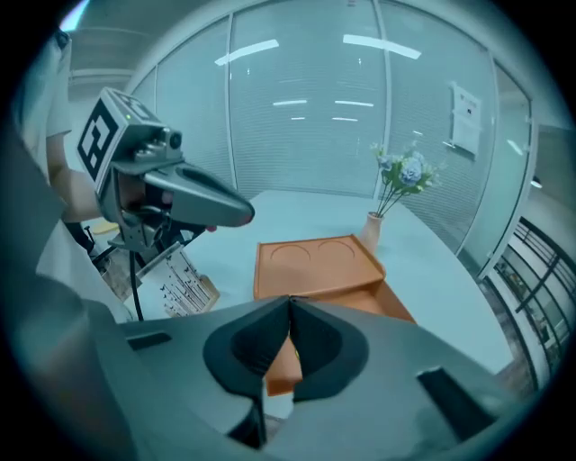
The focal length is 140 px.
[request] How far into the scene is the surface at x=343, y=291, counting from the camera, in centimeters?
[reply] 24.3 cm
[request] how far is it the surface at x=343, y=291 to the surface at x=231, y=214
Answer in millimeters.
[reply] 244 mm
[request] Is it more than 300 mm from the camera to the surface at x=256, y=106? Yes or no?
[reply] Yes
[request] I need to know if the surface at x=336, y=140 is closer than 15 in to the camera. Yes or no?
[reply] No
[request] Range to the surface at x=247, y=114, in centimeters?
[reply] 81.8 cm
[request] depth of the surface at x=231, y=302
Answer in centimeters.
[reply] 25.8 cm
